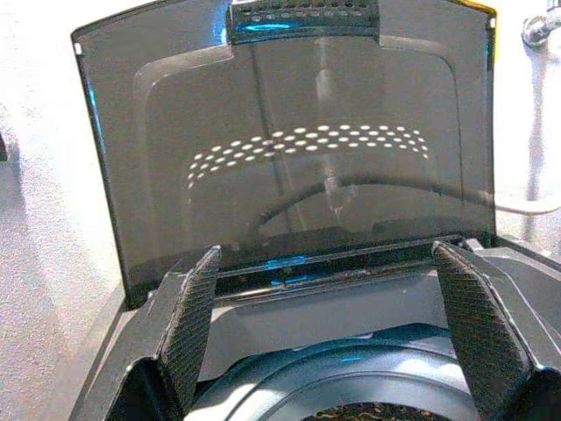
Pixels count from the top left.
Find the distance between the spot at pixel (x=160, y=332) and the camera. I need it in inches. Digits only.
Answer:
2.9
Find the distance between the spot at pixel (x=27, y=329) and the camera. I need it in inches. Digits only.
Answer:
20.7
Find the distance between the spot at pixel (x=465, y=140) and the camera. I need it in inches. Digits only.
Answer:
16.4
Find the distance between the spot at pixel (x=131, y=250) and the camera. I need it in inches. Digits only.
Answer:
15.1
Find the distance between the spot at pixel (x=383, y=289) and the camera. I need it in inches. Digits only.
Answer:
15.3
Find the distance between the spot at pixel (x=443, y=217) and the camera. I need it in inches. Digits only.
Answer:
16.9
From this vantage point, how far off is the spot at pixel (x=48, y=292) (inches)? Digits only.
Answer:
20.8
